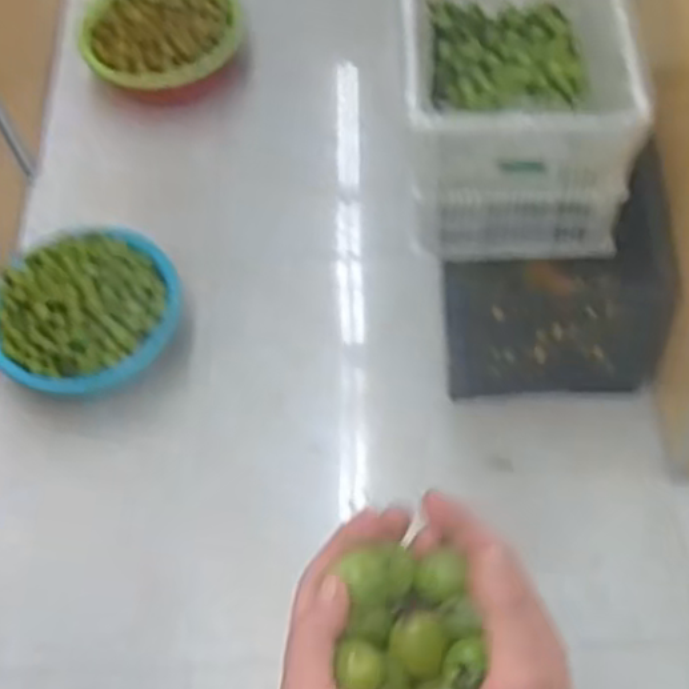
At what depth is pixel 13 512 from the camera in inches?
63.04

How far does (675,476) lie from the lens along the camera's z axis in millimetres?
1494

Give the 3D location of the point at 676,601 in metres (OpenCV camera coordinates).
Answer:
(0.531, 0.409, 1.443)

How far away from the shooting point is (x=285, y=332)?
181.0 cm

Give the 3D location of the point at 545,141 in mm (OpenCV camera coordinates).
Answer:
(267, -261, 1292)

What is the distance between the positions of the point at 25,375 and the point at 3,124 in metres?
0.54

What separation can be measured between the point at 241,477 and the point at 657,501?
2.324 ft

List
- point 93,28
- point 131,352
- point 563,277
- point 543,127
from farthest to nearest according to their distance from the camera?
1. point 93,28
2. point 131,352
3. point 563,277
4. point 543,127

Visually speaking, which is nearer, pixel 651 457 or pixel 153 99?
pixel 651 457

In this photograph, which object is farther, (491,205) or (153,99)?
(153,99)

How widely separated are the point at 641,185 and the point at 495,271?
247mm

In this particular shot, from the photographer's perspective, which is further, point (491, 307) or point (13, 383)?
point (13, 383)

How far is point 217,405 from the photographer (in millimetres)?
1718

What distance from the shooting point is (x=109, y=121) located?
2166mm

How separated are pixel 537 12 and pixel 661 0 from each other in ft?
0.62

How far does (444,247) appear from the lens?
4.750ft

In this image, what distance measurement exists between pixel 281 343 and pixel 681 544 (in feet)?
2.64

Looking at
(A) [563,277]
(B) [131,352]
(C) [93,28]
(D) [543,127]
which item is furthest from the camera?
(C) [93,28]

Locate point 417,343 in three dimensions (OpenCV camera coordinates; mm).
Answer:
(124, 2, 1602)

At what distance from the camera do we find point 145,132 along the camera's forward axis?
2148mm

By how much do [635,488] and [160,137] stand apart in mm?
1253

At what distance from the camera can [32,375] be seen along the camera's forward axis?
5.452ft

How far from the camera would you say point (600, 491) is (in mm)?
1550
